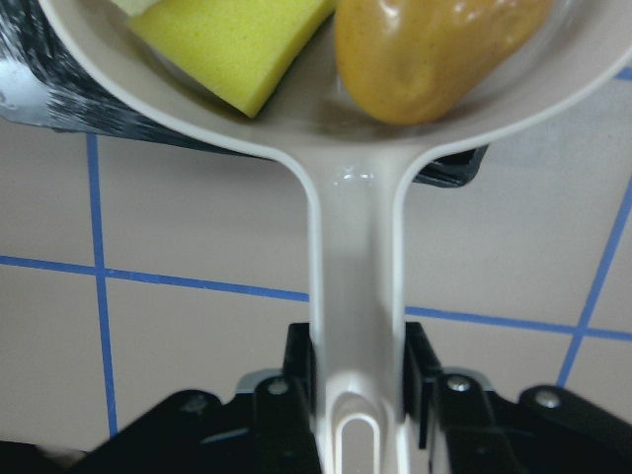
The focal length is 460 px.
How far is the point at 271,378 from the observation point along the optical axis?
113 mm

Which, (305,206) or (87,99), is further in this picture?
(305,206)

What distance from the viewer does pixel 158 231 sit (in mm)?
435

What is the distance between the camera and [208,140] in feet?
0.427

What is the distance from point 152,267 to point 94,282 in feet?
0.211

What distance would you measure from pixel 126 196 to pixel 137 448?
374mm

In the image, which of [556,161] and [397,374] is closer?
[397,374]

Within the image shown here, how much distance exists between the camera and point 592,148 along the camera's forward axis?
0.386m

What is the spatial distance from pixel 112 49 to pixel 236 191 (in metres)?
0.271

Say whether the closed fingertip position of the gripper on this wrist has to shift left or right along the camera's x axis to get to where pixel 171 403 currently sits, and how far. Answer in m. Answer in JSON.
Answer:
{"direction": "left", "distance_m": 0.046}

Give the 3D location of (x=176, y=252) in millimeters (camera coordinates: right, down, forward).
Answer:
(-141, 16, 441)

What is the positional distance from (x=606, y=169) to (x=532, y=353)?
188mm

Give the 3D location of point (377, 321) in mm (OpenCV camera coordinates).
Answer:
(16, 26, 138)

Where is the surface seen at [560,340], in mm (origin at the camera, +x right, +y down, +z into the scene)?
(231, 102, 451)

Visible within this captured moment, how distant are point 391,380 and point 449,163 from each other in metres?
0.165

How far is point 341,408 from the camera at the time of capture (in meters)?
0.138

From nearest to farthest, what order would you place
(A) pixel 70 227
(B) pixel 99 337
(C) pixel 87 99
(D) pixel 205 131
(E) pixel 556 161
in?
1. (D) pixel 205 131
2. (C) pixel 87 99
3. (E) pixel 556 161
4. (A) pixel 70 227
5. (B) pixel 99 337

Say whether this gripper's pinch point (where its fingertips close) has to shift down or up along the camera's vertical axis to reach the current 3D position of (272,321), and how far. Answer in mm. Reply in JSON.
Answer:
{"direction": "down", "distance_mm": 47}

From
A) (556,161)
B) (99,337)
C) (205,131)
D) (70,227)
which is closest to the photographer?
(205,131)

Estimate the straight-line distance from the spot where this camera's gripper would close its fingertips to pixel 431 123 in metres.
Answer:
0.083

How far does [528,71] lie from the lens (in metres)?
0.173

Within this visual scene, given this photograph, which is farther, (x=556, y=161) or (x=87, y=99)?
(x=556, y=161)

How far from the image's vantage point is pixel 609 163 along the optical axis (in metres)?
0.390

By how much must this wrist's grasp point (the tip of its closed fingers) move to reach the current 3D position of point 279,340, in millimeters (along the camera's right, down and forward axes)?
(-56, 67, 310)

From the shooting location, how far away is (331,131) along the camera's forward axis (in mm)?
167

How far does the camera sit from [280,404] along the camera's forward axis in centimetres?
10.2

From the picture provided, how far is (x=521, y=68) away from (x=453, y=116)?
0.116ft
